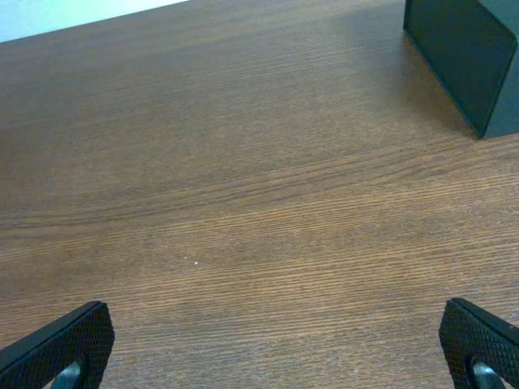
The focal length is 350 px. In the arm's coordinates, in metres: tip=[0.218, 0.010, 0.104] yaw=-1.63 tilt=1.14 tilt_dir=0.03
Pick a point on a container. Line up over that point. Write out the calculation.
Container: pixel (517, 54)
Going straight down, the gripper lands: below the image
Offset right in the image ≈ 0.142 m
Offset up in the image ≈ 0.171 m
Image right, in the arm's axes = (cos(yaw), sin(yaw)) = (cos(-1.63), sin(-1.63)) = (-0.059, -0.998)
Image up, in the arm's axes = (-sin(yaw), cos(yaw)) = (0.998, -0.059)
Move = offset right × image right + offset up × image up = 0.142 × (-0.059, -0.998) + 0.171 × (0.998, -0.059) = (0.162, -0.152) m
Goal = tip + move = (0.218, 0.010) + (0.162, -0.152) = (0.380, -0.142) m
Distance to move = √(0.162² + (-0.152)²) = 0.222 m
Lined up to begin with (within 0.02 m)? 0.222 ≥ 0.02, so no
